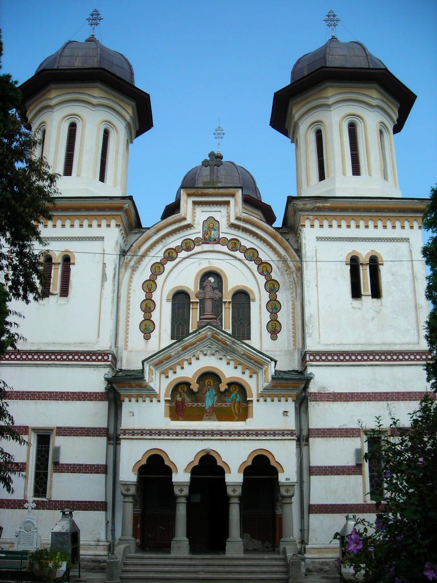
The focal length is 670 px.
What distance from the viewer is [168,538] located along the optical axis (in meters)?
19.7

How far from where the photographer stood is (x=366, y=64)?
23047mm

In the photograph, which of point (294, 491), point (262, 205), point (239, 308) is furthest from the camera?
point (262, 205)

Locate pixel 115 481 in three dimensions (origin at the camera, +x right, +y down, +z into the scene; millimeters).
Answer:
(-2951, 5438, 19031)

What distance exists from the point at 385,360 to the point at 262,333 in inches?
152

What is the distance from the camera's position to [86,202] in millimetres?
21219

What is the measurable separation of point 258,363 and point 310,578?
572cm

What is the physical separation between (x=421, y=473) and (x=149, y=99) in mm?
18142

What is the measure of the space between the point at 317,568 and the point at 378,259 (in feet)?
30.3

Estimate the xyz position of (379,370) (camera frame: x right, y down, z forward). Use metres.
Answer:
(4.73, 2.32, 19.61)

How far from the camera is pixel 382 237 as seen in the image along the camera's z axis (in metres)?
21.1

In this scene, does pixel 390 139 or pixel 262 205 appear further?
pixel 262 205

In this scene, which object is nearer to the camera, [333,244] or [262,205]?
[333,244]

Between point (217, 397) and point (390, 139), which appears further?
point (390, 139)

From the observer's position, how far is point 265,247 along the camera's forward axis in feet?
72.5

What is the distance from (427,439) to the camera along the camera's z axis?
1066cm

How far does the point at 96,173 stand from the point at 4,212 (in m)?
9.20

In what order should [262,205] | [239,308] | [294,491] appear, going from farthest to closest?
[262,205] > [239,308] > [294,491]

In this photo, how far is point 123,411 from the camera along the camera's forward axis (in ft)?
61.0

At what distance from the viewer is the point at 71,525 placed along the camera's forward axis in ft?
56.6

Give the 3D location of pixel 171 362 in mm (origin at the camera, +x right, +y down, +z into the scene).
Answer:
(-1326, 2001, 18812)

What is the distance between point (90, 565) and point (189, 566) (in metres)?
2.88

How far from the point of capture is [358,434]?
1894 cm
